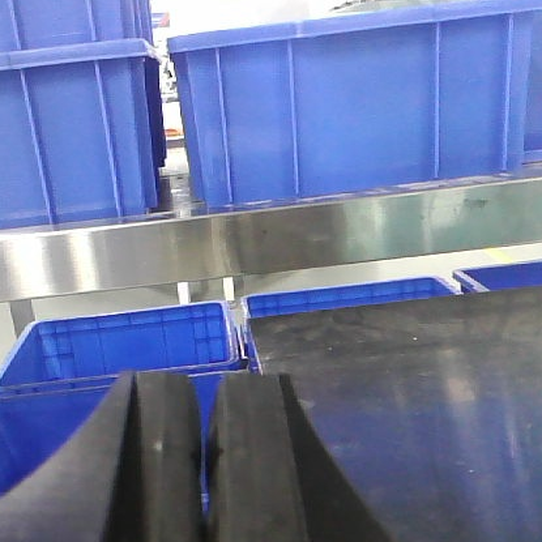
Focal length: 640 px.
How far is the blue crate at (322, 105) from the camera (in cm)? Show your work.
Actual size ≈ 32.4 cm
Edge pixels: (184, 123), (526, 79)
Size in pixels = √((526 − 184)² + (123 − 79)²) = 345 px
Distance = focal length × actual size / size in pixels = 640 × 32.4 / 345 = 60.1 cm
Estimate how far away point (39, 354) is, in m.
1.325
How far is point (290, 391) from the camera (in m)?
0.122
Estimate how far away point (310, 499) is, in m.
0.084
